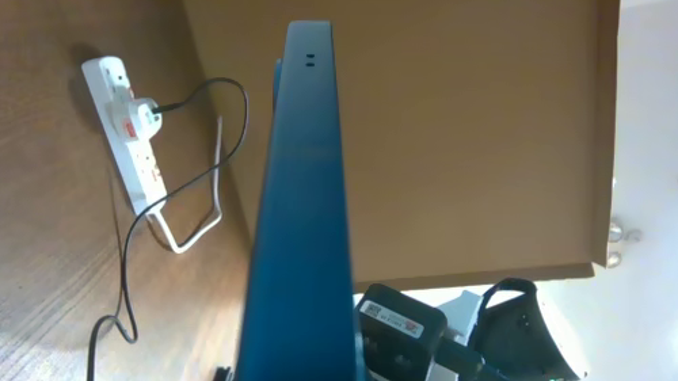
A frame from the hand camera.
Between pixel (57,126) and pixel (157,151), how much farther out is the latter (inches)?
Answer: around 8.3 inches
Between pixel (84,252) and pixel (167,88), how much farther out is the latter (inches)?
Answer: around 10.3 inches
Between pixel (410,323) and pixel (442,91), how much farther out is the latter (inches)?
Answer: around 27.4 inches
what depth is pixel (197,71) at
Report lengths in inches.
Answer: around 34.3 inches
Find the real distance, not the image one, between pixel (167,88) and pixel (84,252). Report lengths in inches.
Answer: around 14.0 inches
